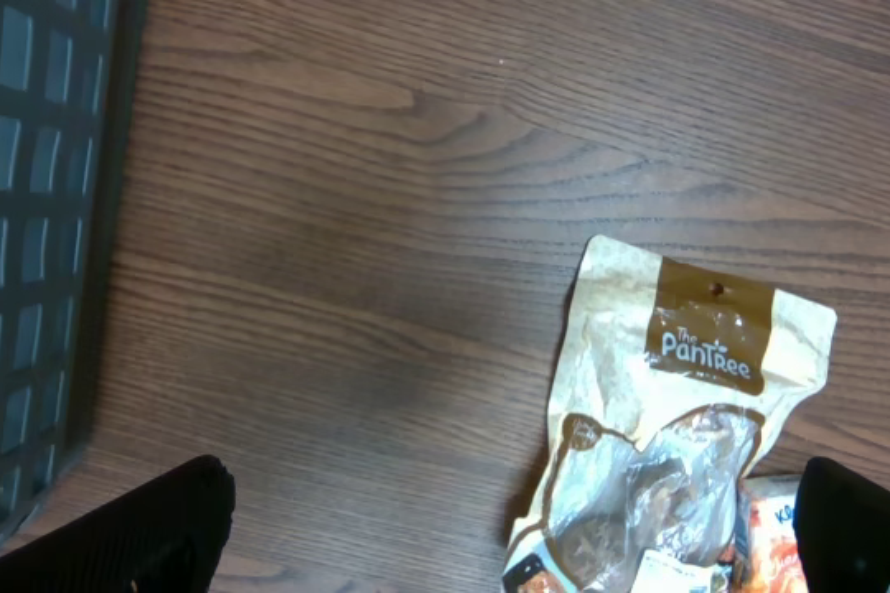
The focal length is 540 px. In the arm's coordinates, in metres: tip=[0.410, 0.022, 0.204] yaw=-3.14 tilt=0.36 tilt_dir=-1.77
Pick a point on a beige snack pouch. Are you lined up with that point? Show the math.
Beige snack pouch: at (696, 353)
Going straight down, the gripper lands at: (478, 320)
Error right in the image ≈ 0.116 m
Error up in the image ≈ -0.014 m
Image right, in the arm's axes = (cos(yaw), sin(yaw)) = (cos(-3.14), sin(-3.14)) = (-1.000, -0.002)
Image up, in the arm's axes = (-sin(yaw), cos(yaw)) = (0.002, -1.000)
Move = error right · image right + error up · image up = 0.116 · (-1.000, -0.002) + (-0.014) · (0.002, -1.000) = (-0.116, 0.014) m
New position = tip + move = (0.410, 0.022) + (-0.116, 0.014) = (0.294, 0.036) m
Distance to move = √((-0.116)² + 0.014²) = 0.117 m
Lined up (within 0.02 m)? 0.117 ≥ 0.02, so no
